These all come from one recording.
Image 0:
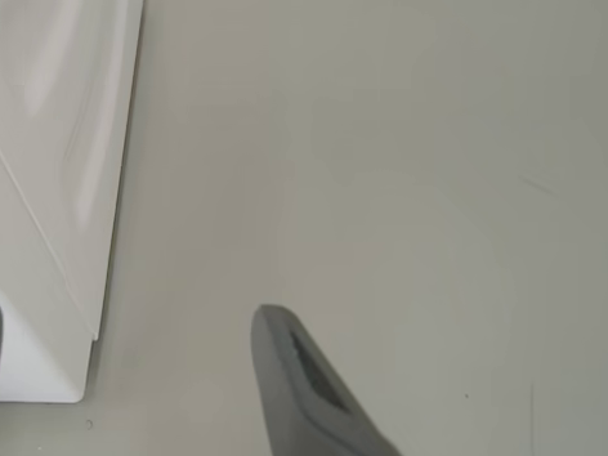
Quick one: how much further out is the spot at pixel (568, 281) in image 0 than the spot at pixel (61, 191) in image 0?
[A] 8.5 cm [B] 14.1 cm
[A]
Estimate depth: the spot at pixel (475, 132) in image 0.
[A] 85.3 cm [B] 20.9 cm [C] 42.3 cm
[C]
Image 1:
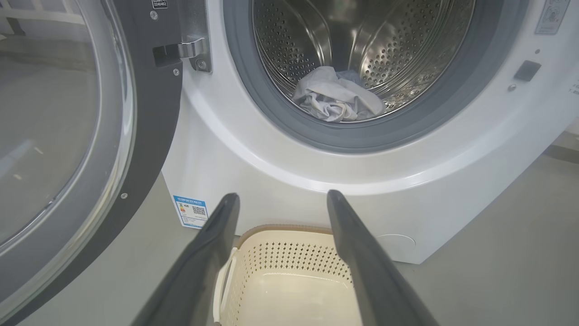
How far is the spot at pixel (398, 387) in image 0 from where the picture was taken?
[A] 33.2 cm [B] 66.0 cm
[A]
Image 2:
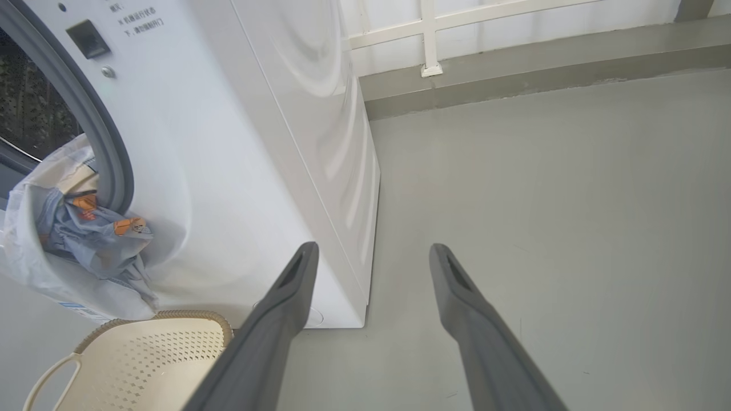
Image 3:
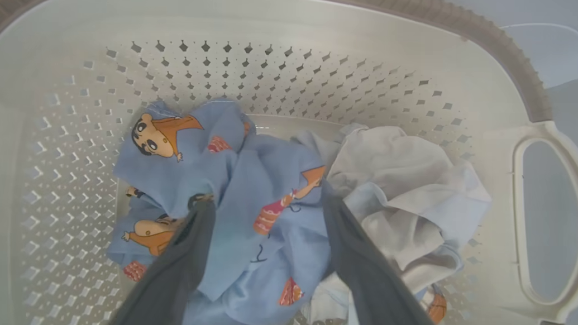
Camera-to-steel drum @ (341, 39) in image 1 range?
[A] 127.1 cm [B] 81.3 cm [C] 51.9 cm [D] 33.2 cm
[C]
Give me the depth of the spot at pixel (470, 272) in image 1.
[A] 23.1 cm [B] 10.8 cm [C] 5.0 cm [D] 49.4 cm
[D]
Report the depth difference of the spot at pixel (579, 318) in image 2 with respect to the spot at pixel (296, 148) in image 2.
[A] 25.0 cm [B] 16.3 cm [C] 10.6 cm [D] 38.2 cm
[C]
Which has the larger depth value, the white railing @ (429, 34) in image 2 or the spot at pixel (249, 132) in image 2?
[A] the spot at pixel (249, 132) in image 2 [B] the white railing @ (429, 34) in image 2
[B]
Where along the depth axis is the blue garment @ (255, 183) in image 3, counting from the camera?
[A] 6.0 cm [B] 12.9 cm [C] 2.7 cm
[B]
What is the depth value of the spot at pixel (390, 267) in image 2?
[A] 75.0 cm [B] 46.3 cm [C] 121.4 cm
[B]
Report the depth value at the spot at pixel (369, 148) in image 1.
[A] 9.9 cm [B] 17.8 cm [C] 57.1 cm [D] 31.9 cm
[D]
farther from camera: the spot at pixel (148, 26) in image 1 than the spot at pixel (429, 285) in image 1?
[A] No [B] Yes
[A]
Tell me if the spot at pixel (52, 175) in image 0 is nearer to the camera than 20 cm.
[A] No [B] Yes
[A]
